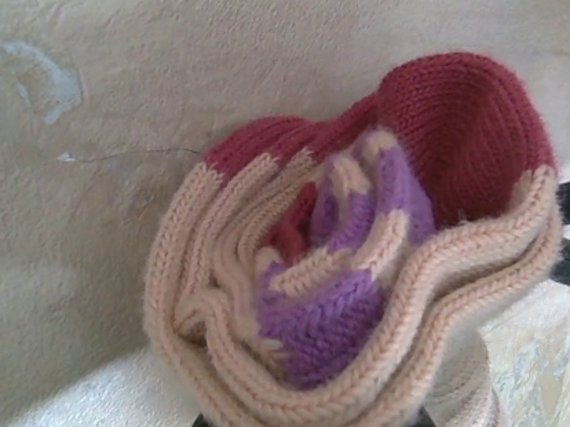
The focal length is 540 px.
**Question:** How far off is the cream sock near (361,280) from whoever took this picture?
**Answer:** 0.067 metres

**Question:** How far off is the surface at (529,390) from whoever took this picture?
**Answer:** 0.215 metres

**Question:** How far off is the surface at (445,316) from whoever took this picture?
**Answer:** 0.068 metres

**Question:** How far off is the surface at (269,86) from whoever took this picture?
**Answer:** 0.108 metres

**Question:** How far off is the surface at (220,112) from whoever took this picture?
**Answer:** 0.103 metres

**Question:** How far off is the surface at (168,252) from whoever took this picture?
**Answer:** 0.084 metres

